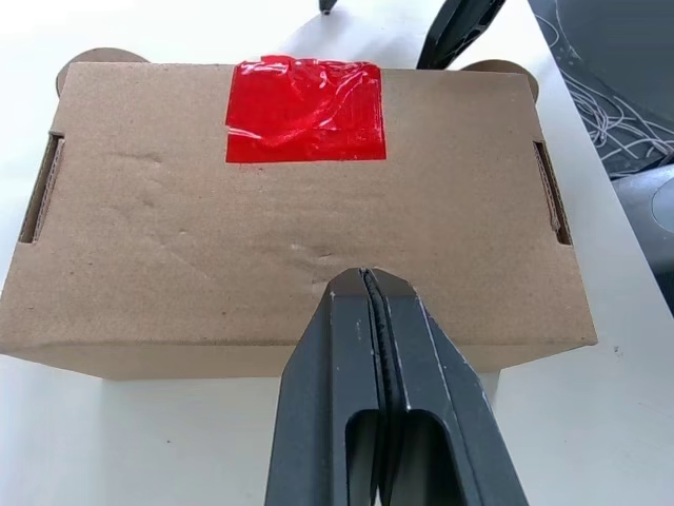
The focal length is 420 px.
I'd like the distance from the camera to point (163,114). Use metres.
It's about 0.126 m away.
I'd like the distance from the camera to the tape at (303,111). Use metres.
It's about 0.127 m away.
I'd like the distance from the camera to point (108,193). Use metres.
It's about 0.114 m away.
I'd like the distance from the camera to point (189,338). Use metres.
It's about 0.100 m away.
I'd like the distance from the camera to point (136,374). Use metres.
It's about 0.135 m away.
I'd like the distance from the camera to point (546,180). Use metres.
It's about 0.124 m away.
